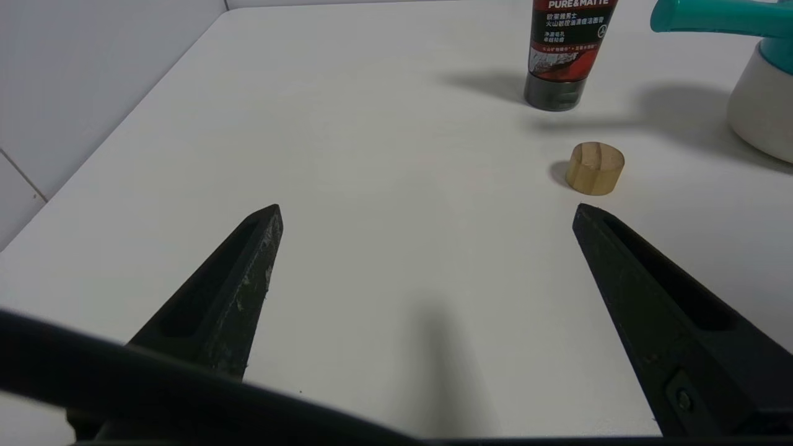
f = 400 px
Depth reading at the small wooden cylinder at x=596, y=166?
248 mm.
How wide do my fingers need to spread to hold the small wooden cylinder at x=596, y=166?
30 mm.
